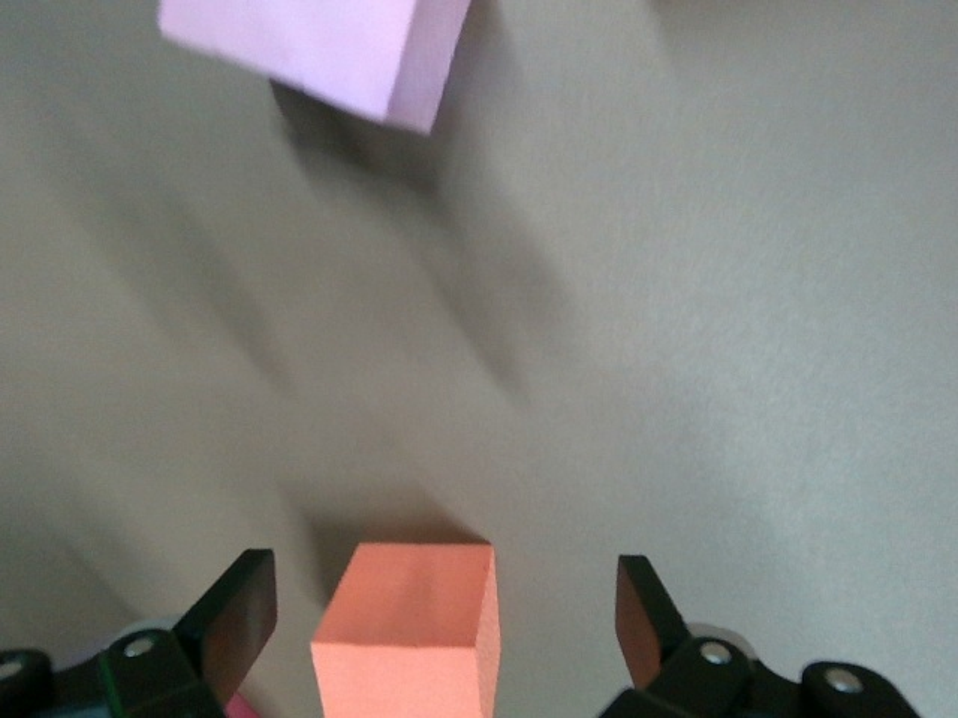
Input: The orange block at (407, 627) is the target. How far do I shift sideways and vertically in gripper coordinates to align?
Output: It's 0.018 m to the left and 0.038 m down in the gripper's frame.
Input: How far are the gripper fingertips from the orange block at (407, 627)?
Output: About 0.061 m from the orange block at (407, 627).
